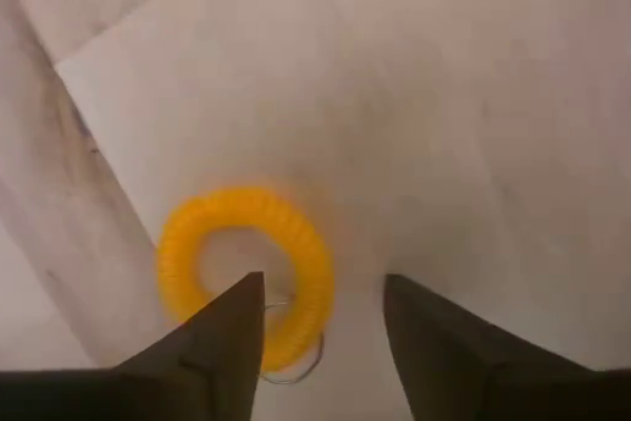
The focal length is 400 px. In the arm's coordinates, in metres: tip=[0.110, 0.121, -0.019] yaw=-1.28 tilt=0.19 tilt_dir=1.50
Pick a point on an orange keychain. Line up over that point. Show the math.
Orange keychain: at (313, 271)
Going straight down, the gripper lands at: (330, 289)
Gap right in the picture ≈ -0.005 m
Gap up in the picture ≈ 0.006 m
Picture right, in the arm's axes = (cos(yaw), sin(yaw)) = (cos(-1.28), sin(-1.28)) = (0.287, -0.958)
Picture up, in the arm's axes = (-sin(yaw), cos(yaw)) = (0.958, 0.287)
Move = gap right · picture right + gap up · picture up = -0.005 · (0.287, -0.958) + 0.006 · (0.958, 0.287) = (0.004, 0.007) m
Goal = tip + move = (0.110, 0.121) + (0.004, 0.007) = (0.114, 0.128) m
Distance to move = √(0.004² + 0.007²) = 0.008 m
Lined up before the move (within 0.02 m)? 0.008 < 0.02, so yes
